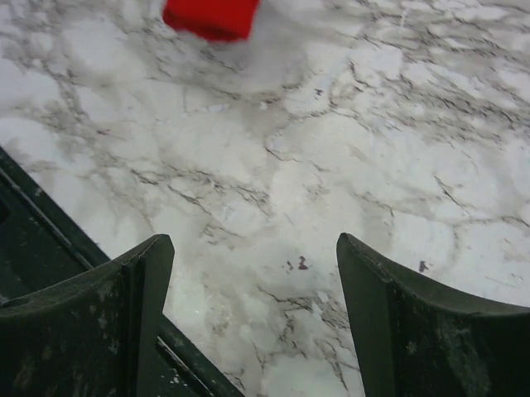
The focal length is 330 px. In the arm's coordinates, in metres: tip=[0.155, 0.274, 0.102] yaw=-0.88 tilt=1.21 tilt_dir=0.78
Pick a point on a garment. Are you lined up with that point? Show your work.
Garment: pixel (214, 20)
Spot straight below the gripper: (289, 267)
Offset right in the picture: about -0.027 m
Offset up in the picture: about 0.143 m
Picture right, in the arm's axes = (cos(yaw), sin(yaw)) = (cos(-0.88), sin(-0.88)) = (0.637, -0.771)
Picture up, in the arm's axes = (-sin(yaw), cos(yaw)) = (0.771, 0.637)
Move = offset right * picture right + offset up * picture up = -0.027 * (0.637, -0.771) + 0.143 * (0.771, 0.637) = (0.093, 0.112) m
Goal = tip + move = (0.155, 0.274) + (0.093, 0.112) = (0.248, 0.386) m
Length of the move = sqrt(0.093^2 + 0.112^2) = 0.146 m
Lined up (within 0.02 m)? 0.146 >= 0.02, so no
